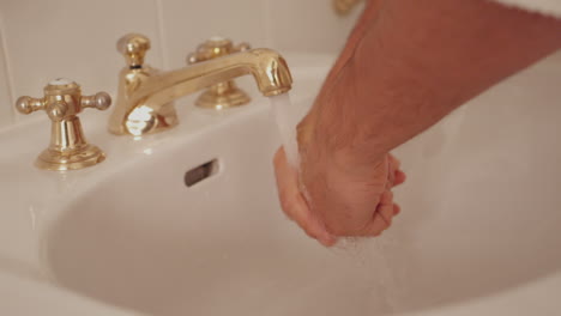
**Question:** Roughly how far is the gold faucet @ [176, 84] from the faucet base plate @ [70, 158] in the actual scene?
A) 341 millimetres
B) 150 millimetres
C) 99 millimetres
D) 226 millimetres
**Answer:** C

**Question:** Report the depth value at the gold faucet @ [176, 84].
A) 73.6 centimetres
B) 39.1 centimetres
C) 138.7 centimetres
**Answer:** A

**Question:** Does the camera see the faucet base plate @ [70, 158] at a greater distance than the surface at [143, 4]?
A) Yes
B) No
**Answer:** B

